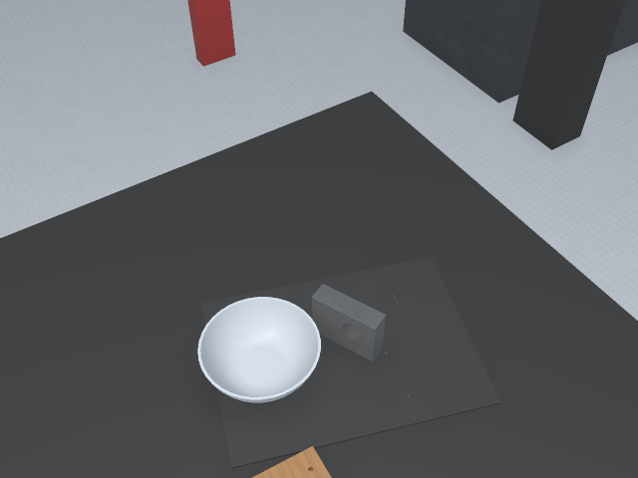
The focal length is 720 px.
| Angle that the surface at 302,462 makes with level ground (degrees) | 0 |
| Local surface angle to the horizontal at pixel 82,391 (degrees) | 0 |
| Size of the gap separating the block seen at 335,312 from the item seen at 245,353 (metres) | 0.010 |
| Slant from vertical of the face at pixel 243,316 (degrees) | 29 |
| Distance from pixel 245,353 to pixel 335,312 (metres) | 0.118 |
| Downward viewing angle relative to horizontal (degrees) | 47 |
